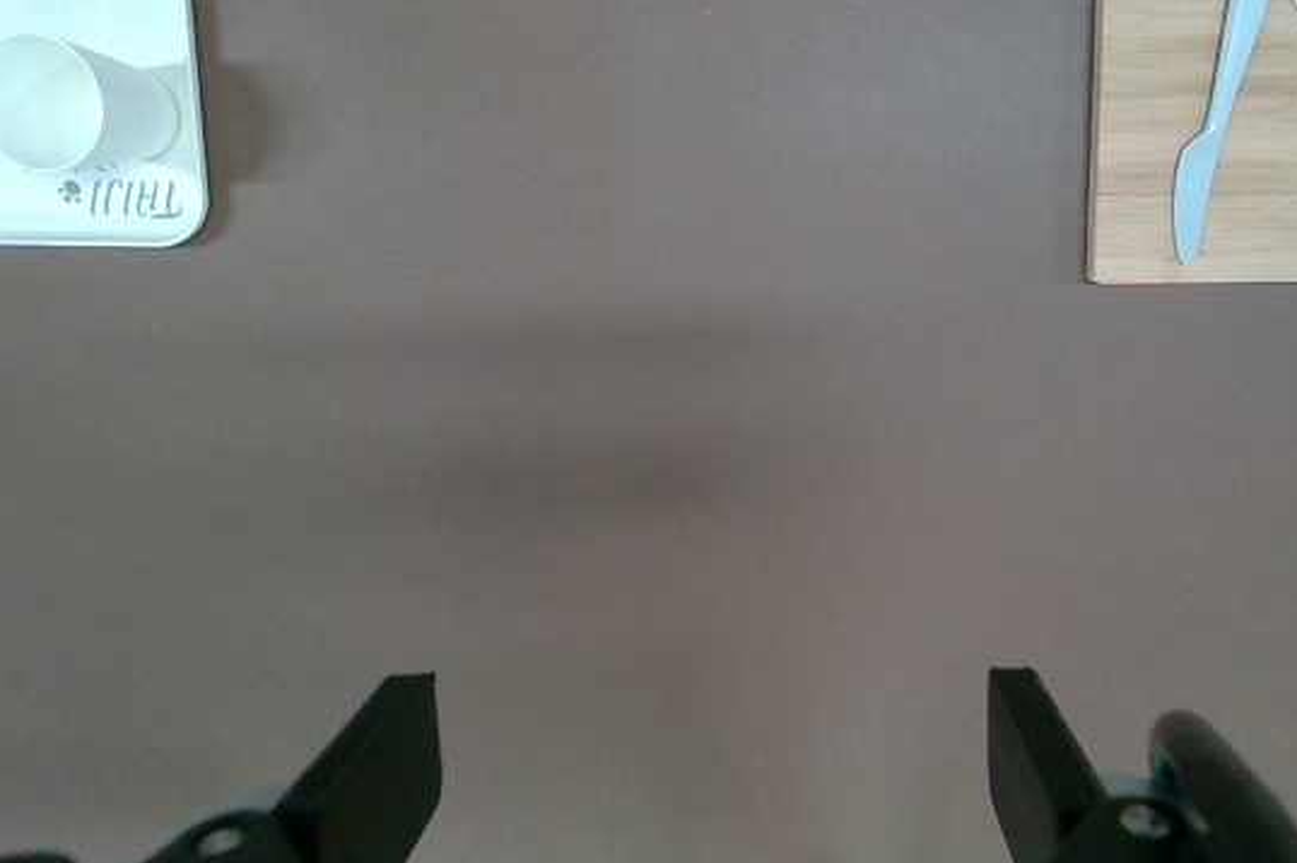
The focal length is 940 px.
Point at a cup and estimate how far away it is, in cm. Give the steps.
Pixel: (75, 107)
Endpoints: (89, 49), (89, 165)
Apparent size = 165 - 49 = 116 px
True size ~ 7.2 cm
Distance = focal length * true size / apparent size = 940 * 7.2 / 116 = 58.3 cm
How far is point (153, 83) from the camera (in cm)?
59.9
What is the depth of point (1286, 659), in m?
0.635
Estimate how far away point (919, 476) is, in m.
0.625
